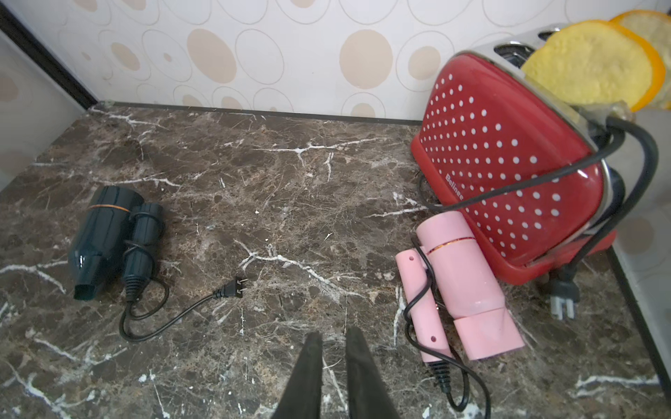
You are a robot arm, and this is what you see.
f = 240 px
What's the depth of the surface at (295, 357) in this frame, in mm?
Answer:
301 millimeters.
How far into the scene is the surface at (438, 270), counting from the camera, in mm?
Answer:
300 millimeters.
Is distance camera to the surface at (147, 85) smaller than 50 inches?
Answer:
Yep.
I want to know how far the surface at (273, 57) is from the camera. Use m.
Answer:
0.492 meters.
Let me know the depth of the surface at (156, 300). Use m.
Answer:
0.351 meters.
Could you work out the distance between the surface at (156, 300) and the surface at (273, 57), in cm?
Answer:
46.8 centimeters.
